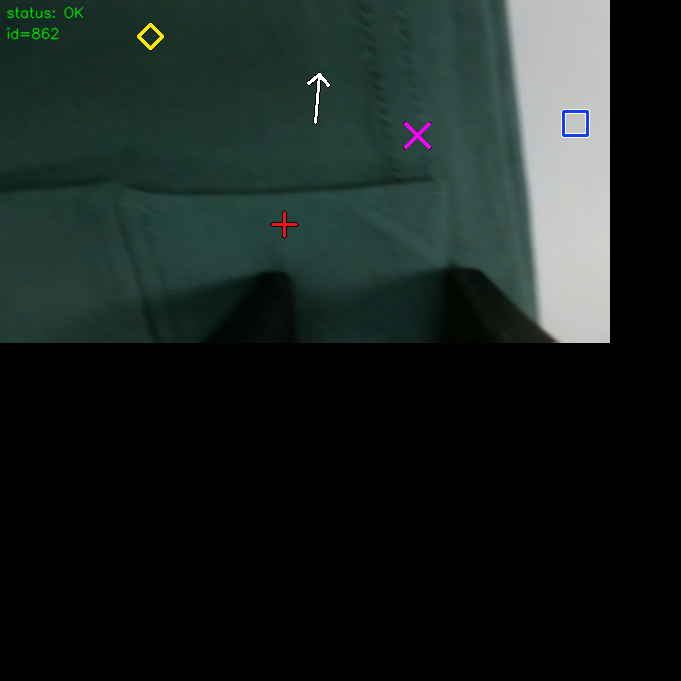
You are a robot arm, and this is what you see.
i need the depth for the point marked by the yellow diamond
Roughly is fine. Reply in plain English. 0.10 m.
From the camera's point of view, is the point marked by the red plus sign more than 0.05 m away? Yes
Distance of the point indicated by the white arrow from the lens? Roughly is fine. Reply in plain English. Roughly 0.10 m from the viewpoint.
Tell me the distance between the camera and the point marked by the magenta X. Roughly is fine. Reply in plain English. Maybe 0.10 m.
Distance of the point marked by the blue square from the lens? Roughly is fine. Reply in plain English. The camera is 0.11 m from the point marked by the blue square.
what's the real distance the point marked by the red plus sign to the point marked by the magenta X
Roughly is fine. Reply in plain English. Estimated: 0.03 m.
